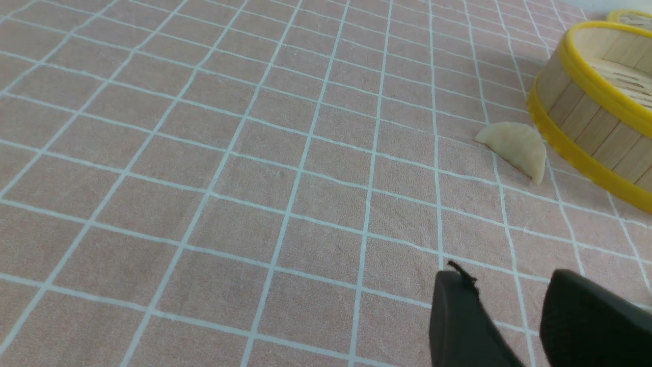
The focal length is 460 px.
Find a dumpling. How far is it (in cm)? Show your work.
Position in the image: (514, 149)
Endpoints: (490, 123), (545, 164)
Size in the image = √((545 - 490)² + (164 - 123)²) = 69 px
True size ≈ 5.5 cm
Distance = focal length · true size / size in the image = 460 · 5.5 / 69 = 36.7 cm
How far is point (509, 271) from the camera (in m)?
0.282
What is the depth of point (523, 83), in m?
0.490
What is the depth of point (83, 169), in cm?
25.6
